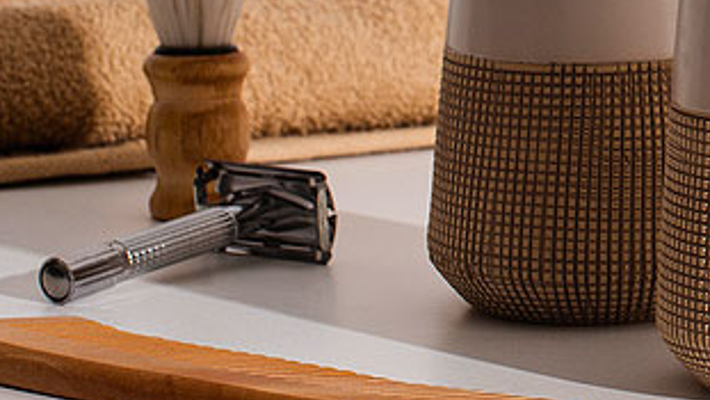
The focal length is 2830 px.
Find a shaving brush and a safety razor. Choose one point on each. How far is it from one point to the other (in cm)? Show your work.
Shaving brush: pixel (195, 26), depth ≈ 80.4 cm
Safety razor: pixel (213, 227), depth ≈ 74.4 cm
Offset across the image ≈ 5.4 cm
Depth offset = 80.4 - 74.4 = 6.0 cm
Distance = sqrt(offset across the image^2 + depth offset^2) = sqrt(5.4^2 + 6.0^2) = 8.1 cm
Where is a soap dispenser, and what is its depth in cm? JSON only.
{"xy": [565, 1], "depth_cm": 67.9}
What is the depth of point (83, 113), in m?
0.872
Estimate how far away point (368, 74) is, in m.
0.918
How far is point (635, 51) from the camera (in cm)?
68.3
